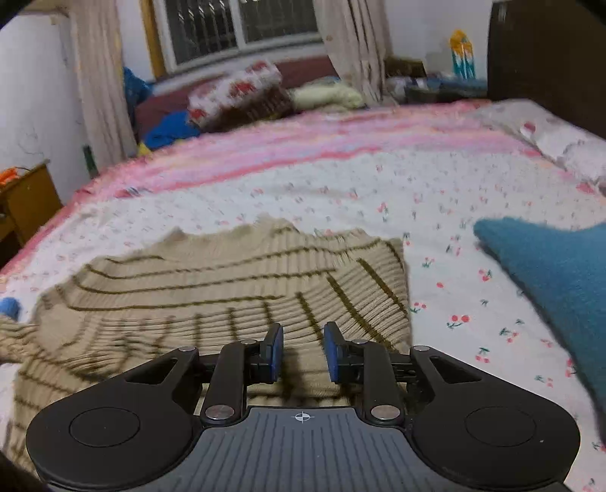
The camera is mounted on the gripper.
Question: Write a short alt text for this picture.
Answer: A black gripper with blue tips faces a striped knit garment lying on a patterned bed.

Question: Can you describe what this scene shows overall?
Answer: A striped beige garment lies on a bed with a cherry-print sheet, with a black gripper in front of it. Something teal and soft rests at the right, and a pink striped cover runs across the far part of the bed. Behind it are more fabrics, curtains and a window with bars.

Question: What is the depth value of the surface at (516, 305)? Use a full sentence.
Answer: The camera sees the surface at (516, 305) at a depth of 177 mm.

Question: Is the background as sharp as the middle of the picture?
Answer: No, the things at the back look softer and a little blurry.

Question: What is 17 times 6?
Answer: 17 times 6 is 102.

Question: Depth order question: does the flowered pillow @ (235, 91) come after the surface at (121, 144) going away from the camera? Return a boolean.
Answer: false

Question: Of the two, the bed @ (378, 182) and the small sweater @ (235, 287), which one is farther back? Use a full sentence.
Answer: Looking at the bed @ (378, 182) and the small sweater @ (235, 287), the one further back is the bed.

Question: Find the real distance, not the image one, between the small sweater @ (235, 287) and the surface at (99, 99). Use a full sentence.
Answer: Between the small sweater @ (235, 287) and the surface at (99, 99), the distance is 2345 mm.

